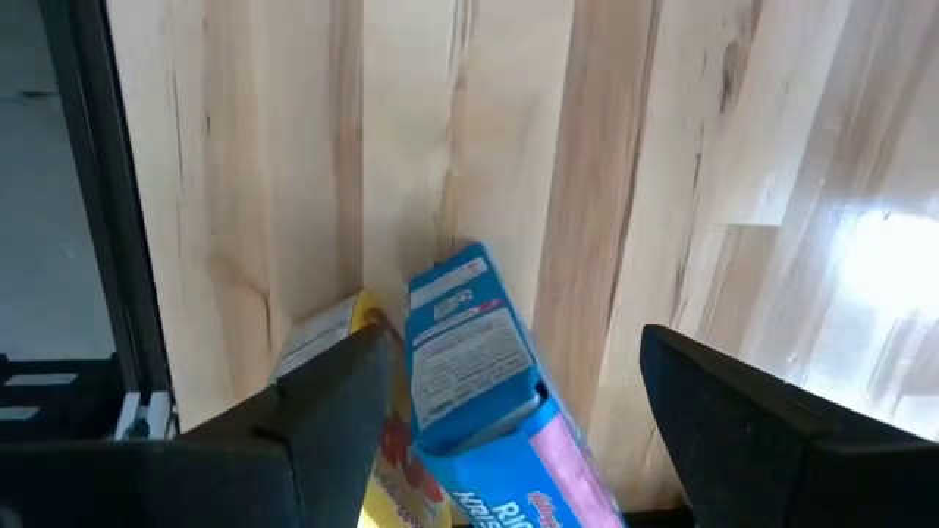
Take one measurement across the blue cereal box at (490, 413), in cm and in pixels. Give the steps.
Real size ≈ 3.9 cm
Edge pixels: (417, 451), (549, 384)
Size in the image = √((549 - 417)² + (451 - 384)²) = 148 px
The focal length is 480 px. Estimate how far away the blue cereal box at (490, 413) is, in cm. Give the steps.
Depth = focal length × real size / size in the image = 480 × 3.9 / 148 = 12.6 cm
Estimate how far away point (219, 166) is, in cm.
20.6
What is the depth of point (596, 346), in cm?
26.9
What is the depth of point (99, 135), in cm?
19.4
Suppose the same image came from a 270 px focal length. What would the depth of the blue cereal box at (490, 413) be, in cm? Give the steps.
Depth = focal length × real size / size in the image = 270 × 3.9 / 148 = 7.1 cm
